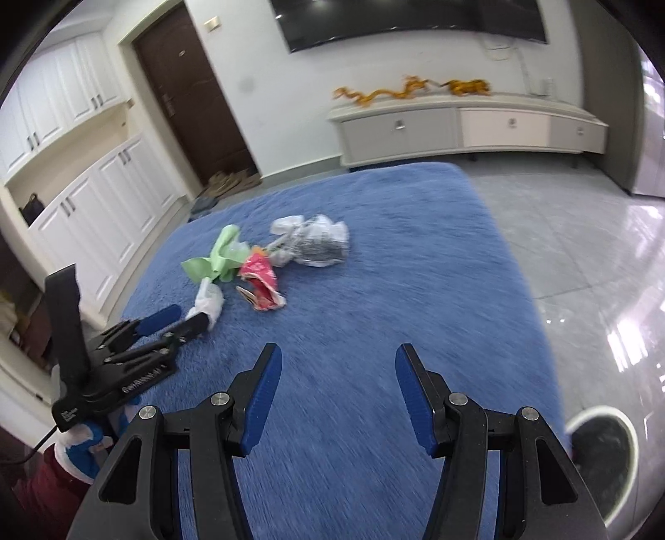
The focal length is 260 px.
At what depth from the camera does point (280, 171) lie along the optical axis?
5.149ft

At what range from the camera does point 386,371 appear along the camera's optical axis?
0.174 m

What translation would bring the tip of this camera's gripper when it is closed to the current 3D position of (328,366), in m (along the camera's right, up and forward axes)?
(-0.009, -0.028, 0.060)

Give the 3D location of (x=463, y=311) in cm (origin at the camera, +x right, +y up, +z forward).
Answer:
(9.9, -2.2, 18.5)

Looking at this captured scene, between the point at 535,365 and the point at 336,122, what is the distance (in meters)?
1.249

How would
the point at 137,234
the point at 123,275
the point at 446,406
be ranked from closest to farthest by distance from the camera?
the point at 446,406, the point at 123,275, the point at 137,234

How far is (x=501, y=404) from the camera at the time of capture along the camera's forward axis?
0.131m

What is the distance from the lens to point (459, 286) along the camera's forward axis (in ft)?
0.659

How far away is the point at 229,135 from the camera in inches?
73.59

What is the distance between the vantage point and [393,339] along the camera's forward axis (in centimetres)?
18.9

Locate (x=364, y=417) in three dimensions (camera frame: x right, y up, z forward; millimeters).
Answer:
(18, -91, 157)

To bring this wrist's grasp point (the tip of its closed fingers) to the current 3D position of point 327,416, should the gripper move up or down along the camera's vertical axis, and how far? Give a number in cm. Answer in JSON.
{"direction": "down", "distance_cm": 5.7}

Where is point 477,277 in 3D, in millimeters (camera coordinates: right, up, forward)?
(121, 5, 201)

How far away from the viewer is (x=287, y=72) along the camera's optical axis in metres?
1.053

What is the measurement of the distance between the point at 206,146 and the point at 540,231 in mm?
2607

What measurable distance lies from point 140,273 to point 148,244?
0.342 meters

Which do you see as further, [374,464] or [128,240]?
[128,240]

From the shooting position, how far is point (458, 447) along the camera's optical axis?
0.181 feet

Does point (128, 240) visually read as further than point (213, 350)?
Yes

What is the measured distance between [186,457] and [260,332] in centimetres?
14.5

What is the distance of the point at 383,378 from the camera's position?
0.563ft

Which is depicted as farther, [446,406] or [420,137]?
[420,137]

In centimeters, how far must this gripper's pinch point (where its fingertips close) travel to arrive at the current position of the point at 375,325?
7.8

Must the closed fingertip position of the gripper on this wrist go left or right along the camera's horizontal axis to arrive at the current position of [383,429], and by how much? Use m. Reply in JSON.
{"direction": "right", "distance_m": 0.029}

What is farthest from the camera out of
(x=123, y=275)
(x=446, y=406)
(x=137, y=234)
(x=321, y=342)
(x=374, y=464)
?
(x=137, y=234)

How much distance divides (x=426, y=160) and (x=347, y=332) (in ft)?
4.577

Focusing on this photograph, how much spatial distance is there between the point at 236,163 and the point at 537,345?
252.5 cm
